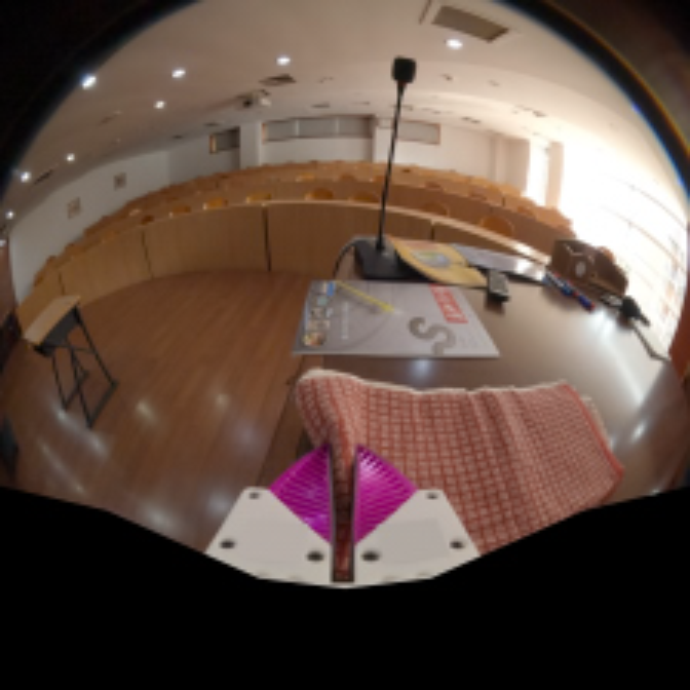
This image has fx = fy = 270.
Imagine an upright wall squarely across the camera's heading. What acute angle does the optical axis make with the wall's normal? 39 deg
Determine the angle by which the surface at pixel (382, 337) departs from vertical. 89 deg
